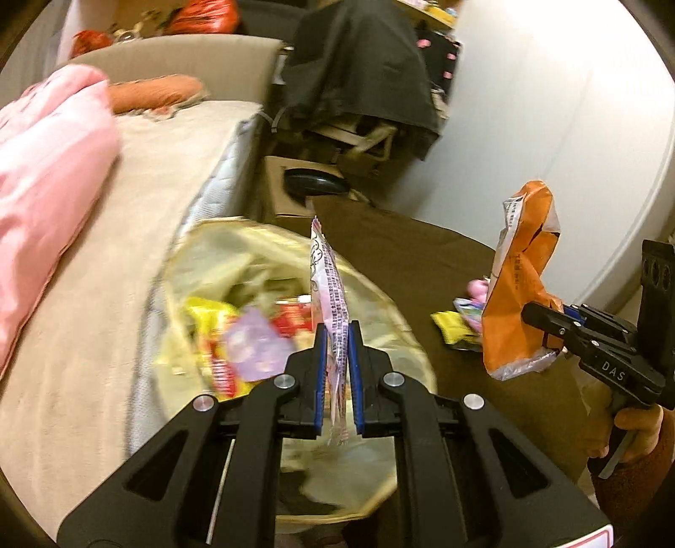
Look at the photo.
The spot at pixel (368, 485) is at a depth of 0.15 m.
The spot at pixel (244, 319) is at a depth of 0.25 m.
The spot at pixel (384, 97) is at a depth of 0.79 m.
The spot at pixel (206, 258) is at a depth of 0.25 m.
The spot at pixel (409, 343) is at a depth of 0.24 m.
